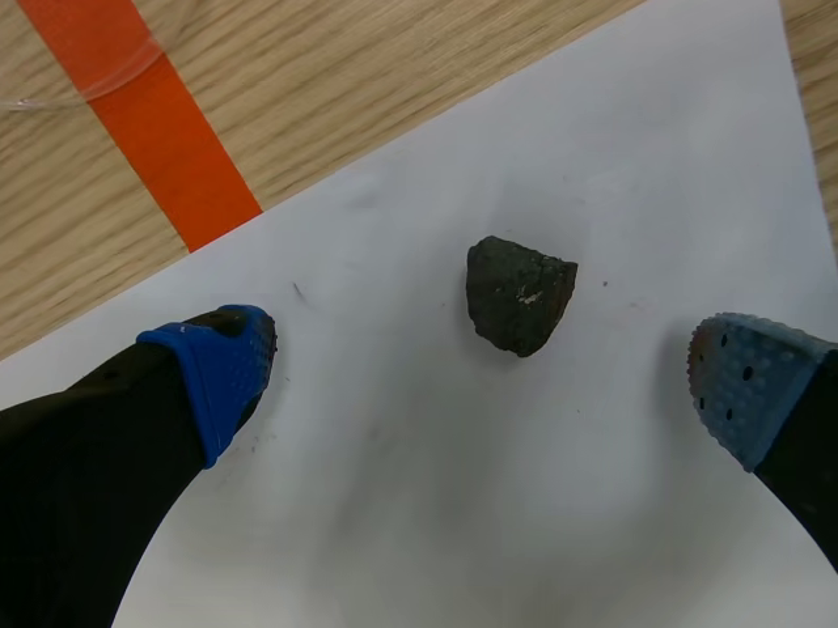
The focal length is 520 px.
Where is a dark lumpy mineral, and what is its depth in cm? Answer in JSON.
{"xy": [520, 293], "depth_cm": 10.5}
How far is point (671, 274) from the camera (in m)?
0.123
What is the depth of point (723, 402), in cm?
9.8
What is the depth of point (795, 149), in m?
0.113
